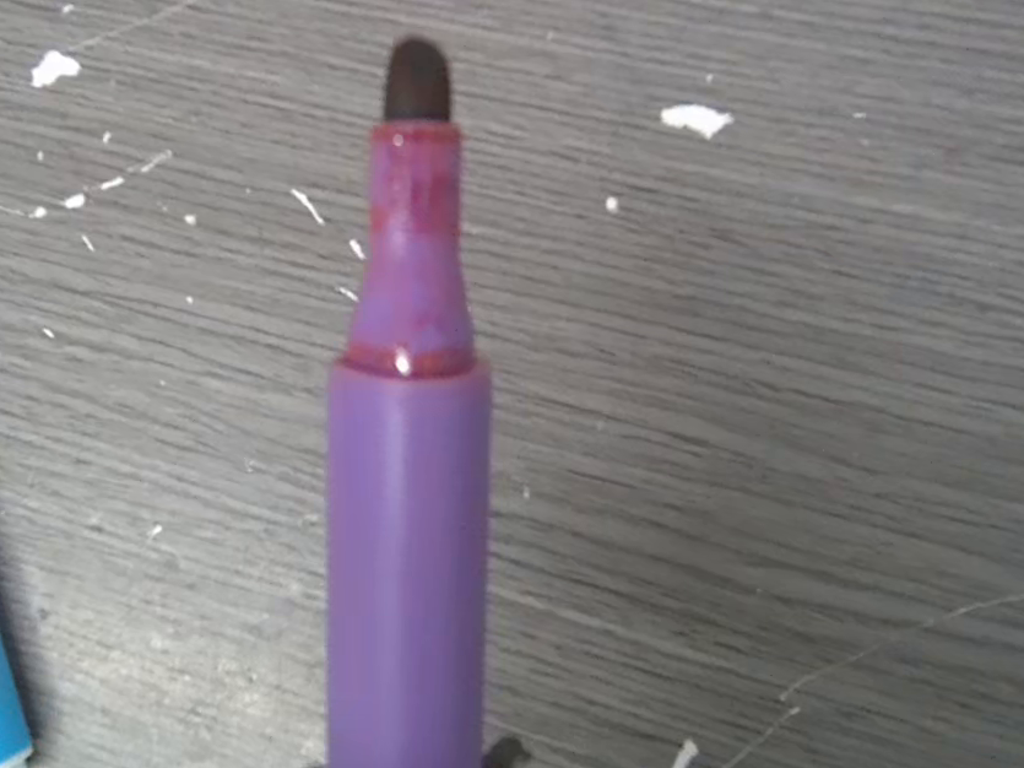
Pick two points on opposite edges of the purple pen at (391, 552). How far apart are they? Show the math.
Actual size ≈ 1.3 cm
Edge pixels: (327, 552), (486, 554)
Apparent size = sqrt((486 - 327)^2 + (554 - 552)^2) = 159 px
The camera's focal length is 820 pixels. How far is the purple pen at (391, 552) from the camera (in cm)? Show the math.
Depth = focal length * actual size / apparent size = 820 * 1.3 / 159 = 6.7 cm
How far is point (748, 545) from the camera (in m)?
0.155
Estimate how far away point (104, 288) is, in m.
0.177
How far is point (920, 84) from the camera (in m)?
0.157
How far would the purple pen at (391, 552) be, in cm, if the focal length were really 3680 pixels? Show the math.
Depth = focal length * actual size / apparent size = 3680 * 1.3 / 159 = 30.1 cm
